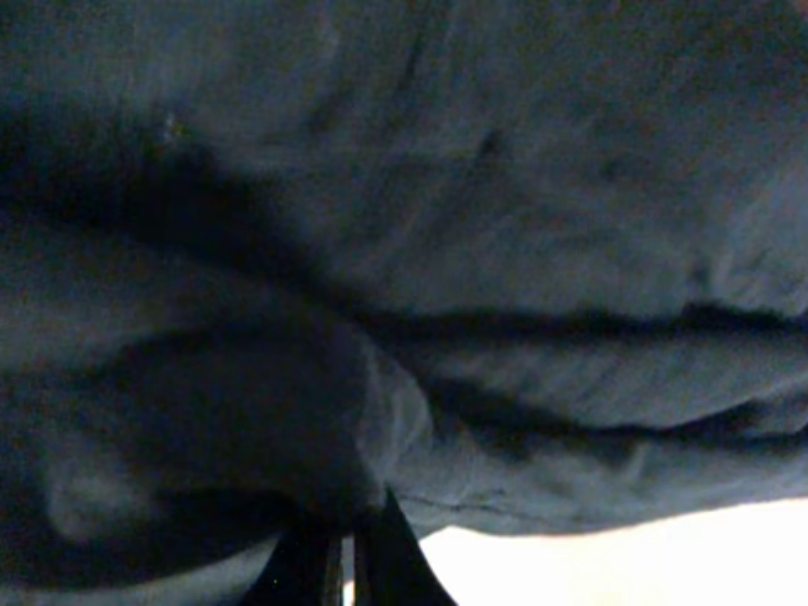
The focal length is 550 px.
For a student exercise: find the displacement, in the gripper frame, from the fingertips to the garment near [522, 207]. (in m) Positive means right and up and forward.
(0.039, 0.037, 0.052)
